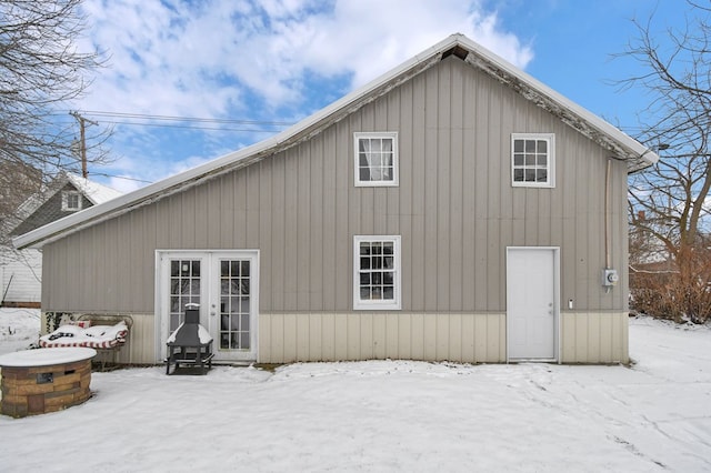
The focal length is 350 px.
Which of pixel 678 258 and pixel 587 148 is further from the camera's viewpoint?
pixel 678 258

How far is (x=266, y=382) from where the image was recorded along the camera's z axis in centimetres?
538

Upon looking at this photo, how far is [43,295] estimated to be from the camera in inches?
251

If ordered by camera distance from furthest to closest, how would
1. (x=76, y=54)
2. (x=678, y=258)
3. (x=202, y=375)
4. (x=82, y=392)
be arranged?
(x=678, y=258) → (x=76, y=54) → (x=202, y=375) → (x=82, y=392)

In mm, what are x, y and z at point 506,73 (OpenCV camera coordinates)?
(2668, -2885, 6164)

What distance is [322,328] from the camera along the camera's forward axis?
6.25 meters

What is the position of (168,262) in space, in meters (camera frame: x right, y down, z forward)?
(-3.41, 0.48, 6.33)

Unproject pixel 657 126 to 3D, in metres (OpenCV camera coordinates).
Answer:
(4.45, -1.63, 5.13)

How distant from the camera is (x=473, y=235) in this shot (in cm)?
635

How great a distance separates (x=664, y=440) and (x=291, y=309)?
205 inches

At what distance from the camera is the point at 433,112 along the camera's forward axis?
641 centimetres

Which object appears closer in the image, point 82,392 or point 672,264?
point 82,392

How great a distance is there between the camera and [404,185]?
20.9ft

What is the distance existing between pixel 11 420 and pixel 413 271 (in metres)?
5.72

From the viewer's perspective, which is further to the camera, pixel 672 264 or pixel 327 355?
pixel 672 264

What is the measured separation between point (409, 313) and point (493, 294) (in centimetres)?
157

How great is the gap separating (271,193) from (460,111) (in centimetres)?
378

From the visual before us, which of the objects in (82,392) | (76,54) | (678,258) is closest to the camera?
(82,392)

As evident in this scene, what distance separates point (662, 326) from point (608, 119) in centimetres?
684

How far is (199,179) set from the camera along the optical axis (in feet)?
20.1

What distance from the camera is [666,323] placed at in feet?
32.2

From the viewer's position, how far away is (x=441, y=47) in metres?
6.01

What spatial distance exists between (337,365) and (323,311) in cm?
95
